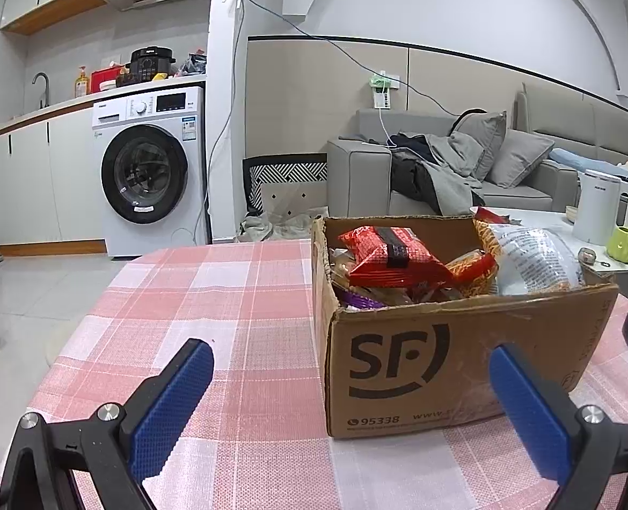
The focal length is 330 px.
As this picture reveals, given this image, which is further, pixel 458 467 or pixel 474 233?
pixel 474 233

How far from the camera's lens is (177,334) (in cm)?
36.6

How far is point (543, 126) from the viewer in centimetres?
243.8

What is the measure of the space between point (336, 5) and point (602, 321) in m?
2.916

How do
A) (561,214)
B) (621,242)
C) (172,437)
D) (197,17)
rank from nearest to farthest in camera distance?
(172,437)
(621,242)
(561,214)
(197,17)

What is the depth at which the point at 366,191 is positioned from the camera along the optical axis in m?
1.930

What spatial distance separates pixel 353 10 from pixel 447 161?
61.22 inches

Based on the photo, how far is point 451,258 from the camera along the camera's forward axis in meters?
0.366

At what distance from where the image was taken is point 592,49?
2.186 metres

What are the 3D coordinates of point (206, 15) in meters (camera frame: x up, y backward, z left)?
(1.762, -1.893, 0.856)

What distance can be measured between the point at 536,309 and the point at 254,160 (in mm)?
2631

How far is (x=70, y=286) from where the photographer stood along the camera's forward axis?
1.718 metres

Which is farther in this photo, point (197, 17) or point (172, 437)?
point (197, 17)

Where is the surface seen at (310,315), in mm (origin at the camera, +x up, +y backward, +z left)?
(-76, -413, 5)

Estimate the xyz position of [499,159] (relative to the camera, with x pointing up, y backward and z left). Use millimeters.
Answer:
(711, -2083, -1350)

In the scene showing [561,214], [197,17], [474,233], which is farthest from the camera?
[197,17]

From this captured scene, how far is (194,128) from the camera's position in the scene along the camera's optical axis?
6.028ft

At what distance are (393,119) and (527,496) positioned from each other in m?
2.615

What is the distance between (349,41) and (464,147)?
51.44 inches

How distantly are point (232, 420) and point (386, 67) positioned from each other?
2.809m

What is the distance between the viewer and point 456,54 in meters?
2.334

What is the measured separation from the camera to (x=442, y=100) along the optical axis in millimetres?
2495

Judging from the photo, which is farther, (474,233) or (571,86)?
(571,86)
